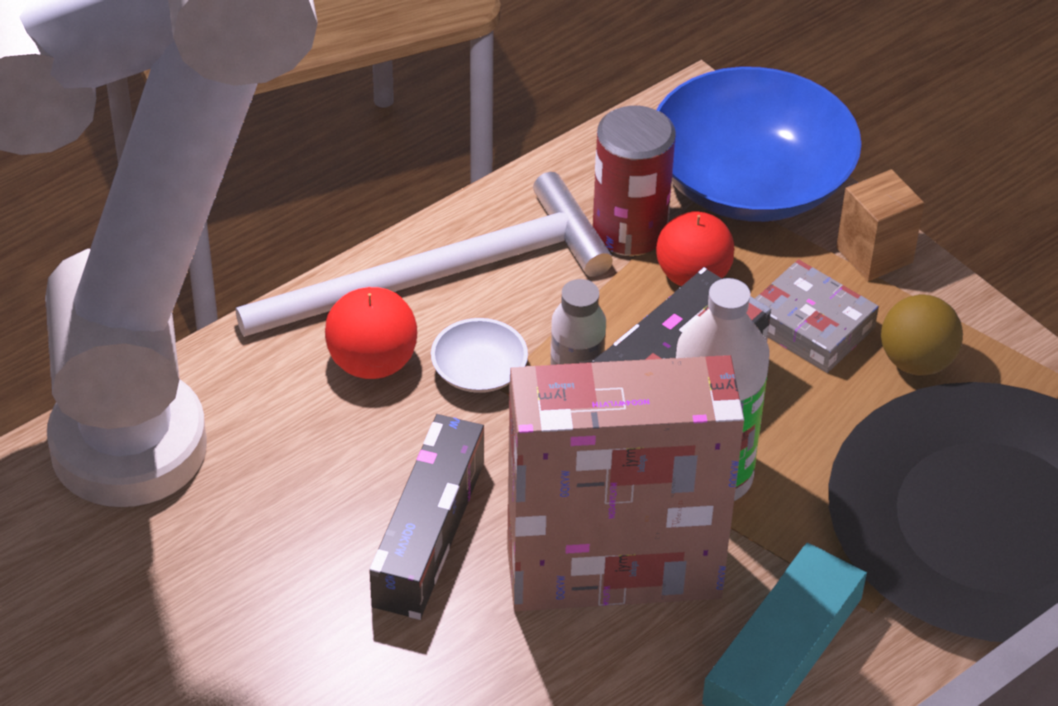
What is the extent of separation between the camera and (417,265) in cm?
207.6

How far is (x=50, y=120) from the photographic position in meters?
1.74

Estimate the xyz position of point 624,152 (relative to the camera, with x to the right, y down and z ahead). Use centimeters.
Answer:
(7.9, -16.6, 203.1)

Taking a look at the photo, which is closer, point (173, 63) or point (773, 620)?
point (173, 63)

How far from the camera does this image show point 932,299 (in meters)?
2.00

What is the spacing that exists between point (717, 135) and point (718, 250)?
19.2cm

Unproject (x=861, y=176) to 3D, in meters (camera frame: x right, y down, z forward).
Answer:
(0.468, -0.248, 3.441)

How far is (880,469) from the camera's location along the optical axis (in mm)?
1948

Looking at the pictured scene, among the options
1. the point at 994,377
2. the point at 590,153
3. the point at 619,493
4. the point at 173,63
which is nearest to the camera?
the point at 173,63

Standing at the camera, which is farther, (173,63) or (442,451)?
(442,451)

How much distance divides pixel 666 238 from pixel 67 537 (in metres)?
0.56

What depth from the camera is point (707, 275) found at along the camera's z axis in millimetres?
2005

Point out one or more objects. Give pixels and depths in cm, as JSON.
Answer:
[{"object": "block", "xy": [879, 225], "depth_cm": 205.4}, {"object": "bowl", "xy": [760, 142], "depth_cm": 221.3}]

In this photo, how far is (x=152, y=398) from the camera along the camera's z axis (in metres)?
1.85

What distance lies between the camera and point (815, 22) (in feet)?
12.03

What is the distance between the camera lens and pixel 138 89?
354.0 cm

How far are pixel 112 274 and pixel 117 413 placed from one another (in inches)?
5.03

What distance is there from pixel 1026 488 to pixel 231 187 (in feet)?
5.59
